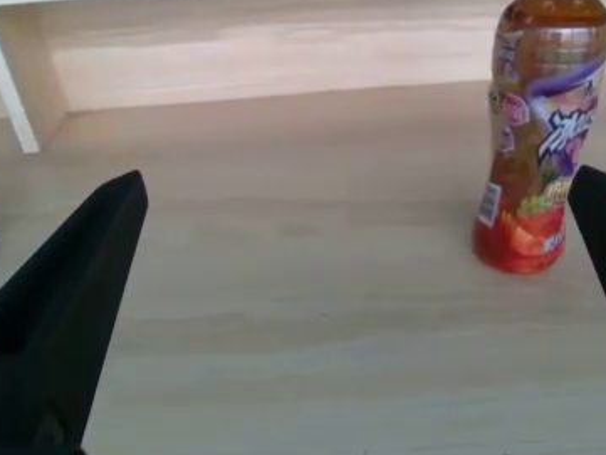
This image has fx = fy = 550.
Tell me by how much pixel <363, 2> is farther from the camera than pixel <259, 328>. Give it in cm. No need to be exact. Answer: 21
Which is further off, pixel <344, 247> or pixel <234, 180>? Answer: pixel <234, 180>
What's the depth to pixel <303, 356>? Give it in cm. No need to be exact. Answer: 35
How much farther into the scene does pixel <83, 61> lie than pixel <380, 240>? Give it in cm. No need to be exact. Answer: 21
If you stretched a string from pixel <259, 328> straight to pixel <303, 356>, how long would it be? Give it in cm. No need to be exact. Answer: 4
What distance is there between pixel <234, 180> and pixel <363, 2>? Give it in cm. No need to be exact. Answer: 24
